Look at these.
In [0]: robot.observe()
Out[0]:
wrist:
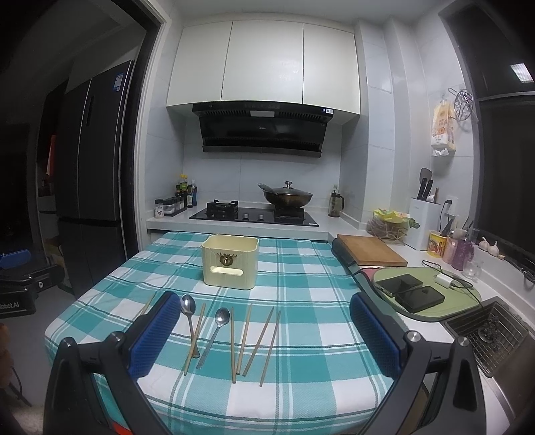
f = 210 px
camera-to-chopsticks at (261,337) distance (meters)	0.405
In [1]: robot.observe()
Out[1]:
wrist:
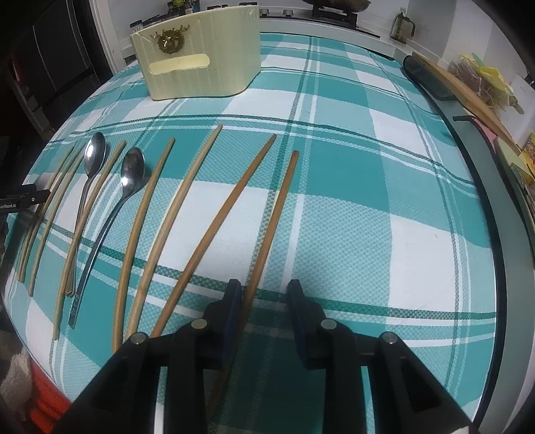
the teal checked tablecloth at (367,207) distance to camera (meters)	0.149
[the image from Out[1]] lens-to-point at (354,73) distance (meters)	0.272
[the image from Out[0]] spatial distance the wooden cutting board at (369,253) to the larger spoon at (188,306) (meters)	0.644
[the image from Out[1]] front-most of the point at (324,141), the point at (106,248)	point at (106,248)
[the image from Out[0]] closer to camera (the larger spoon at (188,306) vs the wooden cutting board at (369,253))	larger spoon
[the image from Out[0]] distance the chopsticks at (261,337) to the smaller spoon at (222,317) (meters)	0.101
